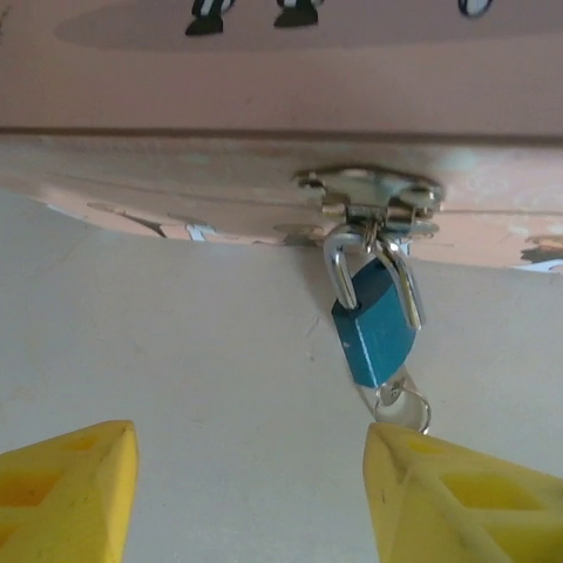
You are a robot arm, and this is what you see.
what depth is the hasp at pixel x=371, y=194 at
About 7.4 cm
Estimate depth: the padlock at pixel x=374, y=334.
About 11.0 cm
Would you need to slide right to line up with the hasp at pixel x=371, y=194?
Yes
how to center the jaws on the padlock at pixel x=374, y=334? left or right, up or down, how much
2.9 cm right, then 1.1 cm up
